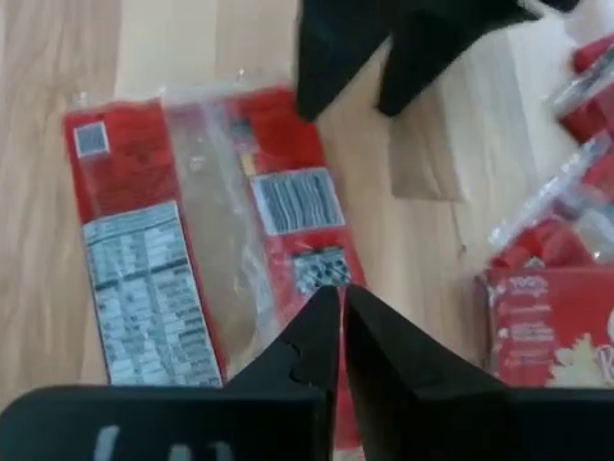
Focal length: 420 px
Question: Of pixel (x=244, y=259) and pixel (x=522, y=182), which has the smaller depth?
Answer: pixel (x=244, y=259)

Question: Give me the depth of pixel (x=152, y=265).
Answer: around 171 millimeters

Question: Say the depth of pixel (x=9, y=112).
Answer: around 179 millimeters

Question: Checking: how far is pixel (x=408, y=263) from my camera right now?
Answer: around 200 millimeters

